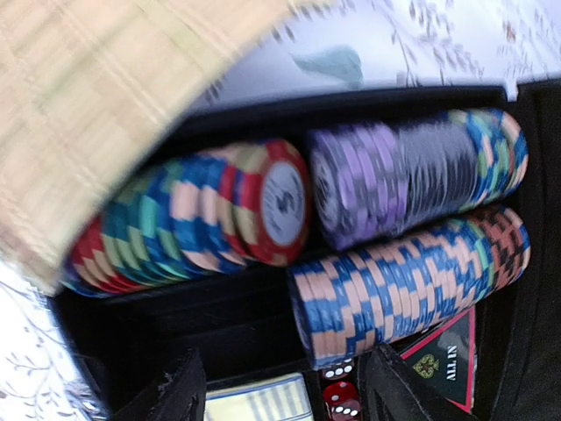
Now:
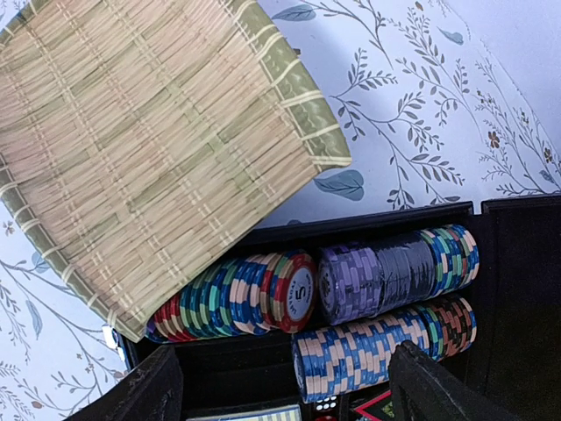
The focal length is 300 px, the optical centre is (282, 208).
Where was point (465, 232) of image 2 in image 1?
[506, 116]
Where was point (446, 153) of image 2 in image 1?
[458, 37]
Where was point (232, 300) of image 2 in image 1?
[178, 218]
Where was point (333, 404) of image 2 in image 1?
[348, 368]
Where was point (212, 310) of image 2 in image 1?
[148, 235]
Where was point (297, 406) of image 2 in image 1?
[299, 375]
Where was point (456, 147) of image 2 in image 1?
[468, 32]
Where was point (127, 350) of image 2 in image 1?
[52, 311]
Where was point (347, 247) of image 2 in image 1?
[351, 128]
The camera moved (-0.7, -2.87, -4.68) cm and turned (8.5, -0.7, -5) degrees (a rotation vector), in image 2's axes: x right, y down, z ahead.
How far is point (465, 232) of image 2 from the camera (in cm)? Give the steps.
In image 1: (506, 116)
Lens distortion: too large to triangulate
Depth ~ 14.5 cm
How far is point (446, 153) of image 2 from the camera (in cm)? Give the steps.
In image 1: (458, 37)
Lens distortion: too large to triangulate
Depth ~ 18.5 cm
